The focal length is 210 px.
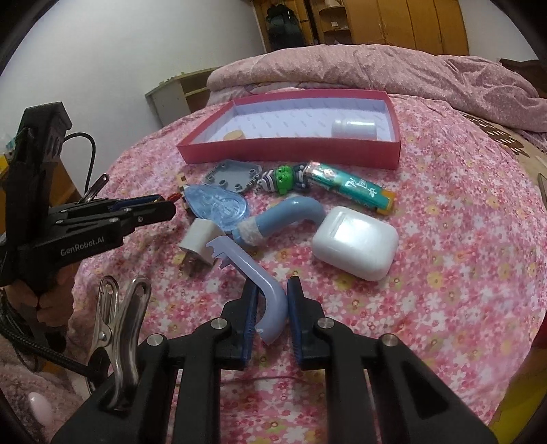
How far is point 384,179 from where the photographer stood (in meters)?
0.171

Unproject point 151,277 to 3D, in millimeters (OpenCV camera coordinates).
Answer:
(-112, 44, 167)

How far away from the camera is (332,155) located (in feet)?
0.632

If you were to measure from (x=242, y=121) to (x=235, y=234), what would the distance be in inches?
10.21

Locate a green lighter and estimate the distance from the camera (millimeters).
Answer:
(351, 188), 157 millimeters

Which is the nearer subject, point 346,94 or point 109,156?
point 346,94

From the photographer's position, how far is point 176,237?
0.627ft

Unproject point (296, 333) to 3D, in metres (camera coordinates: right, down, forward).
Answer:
(0.009, 0.042, 0.078)

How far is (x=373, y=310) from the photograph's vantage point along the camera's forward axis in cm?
11.1

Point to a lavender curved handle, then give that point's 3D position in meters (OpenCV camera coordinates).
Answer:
(263, 279), at (-0.005, 0.027, 0.112)

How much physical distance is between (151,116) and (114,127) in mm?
353

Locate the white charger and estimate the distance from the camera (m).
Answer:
(200, 240), 0.150 m

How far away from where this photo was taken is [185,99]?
1216mm

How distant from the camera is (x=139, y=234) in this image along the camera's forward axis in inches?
8.40

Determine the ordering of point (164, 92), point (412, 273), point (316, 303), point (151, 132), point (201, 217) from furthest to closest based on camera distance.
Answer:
point (151, 132), point (164, 92), point (201, 217), point (412, 273), point (316, 303)

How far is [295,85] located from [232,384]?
2.928 ft

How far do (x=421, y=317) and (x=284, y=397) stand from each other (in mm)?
93

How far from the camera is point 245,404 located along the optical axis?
0.295 feet

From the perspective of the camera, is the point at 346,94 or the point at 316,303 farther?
the point at 346,94

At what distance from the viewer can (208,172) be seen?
0.813 ft
